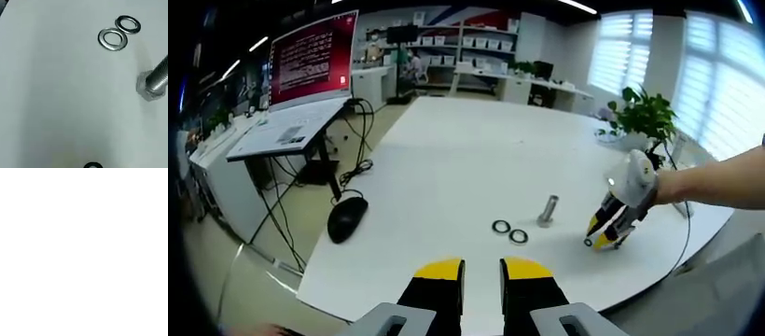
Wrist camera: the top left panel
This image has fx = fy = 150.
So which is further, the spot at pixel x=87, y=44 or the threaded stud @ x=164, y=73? Farther: the spot at pixel x=87, y=44
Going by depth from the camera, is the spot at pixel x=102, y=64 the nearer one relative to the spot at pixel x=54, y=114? No
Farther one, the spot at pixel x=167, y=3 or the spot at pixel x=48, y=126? The spot at pixel x=167, y=3 is the more distant one.
